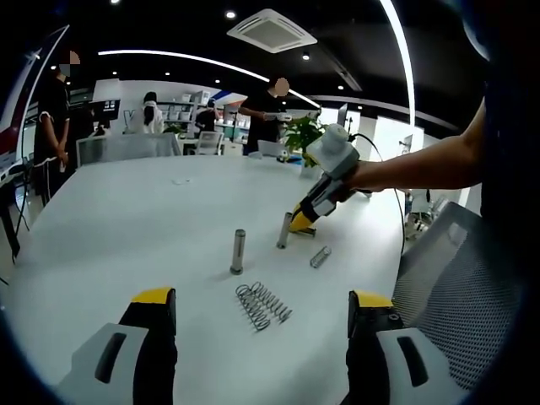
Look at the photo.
Looking at this photo, what's the depth of pixel (314, 95)? Give it in mm. Reply in plain English.
Answer: I'd say 4912 millimetres.
How much distance separates the camera from the single spring at (320, 256)? Give it in mm. Reply in plain English.
Answer: About 278 millimetres from the camera.
What's the distance to pixel (180, 275) from the camera position? Give it in mm. Reply in plain English.
Answer: Depth: 187 millimetres.
From where the camera is, is pixel (375, 123) the more distant one compared to pixel (198, 294)? Answer yes or no.
Answer: Yes.
i need the depth for pixel (351, 97)
Give it in mm. Reply in plain English.
Answer: 4038 millimetres.
What's the depth to pixel (209, 193)? Give it in mm. Reply in plain English.
Answer: Depth: 468 millimetres.
So how far is pixel (232, 267) from the single spring at (320, 256)? Give it in mm. Reply in plain English.
Answer: Estimated: 146 millimetres.
distance from pixel (375, 123) to pixel (314, 95)? Give it in mm. Reply in plain English.
Answer: I get 2186 millimetres.
